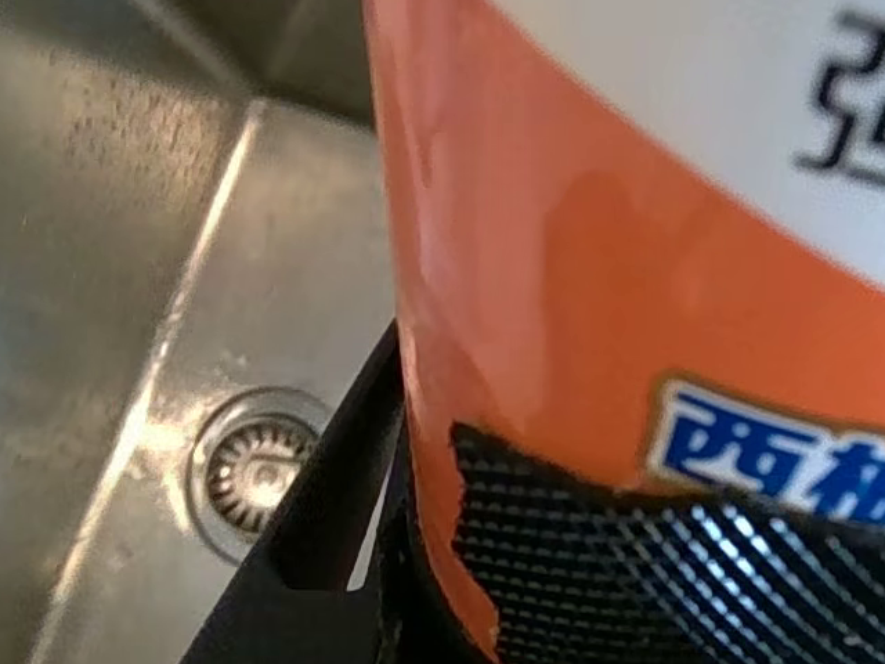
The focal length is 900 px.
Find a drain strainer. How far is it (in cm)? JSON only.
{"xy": [260, 435], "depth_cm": 59.3}
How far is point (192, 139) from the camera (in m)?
0.579
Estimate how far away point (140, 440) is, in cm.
60.3
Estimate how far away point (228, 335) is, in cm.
60.8
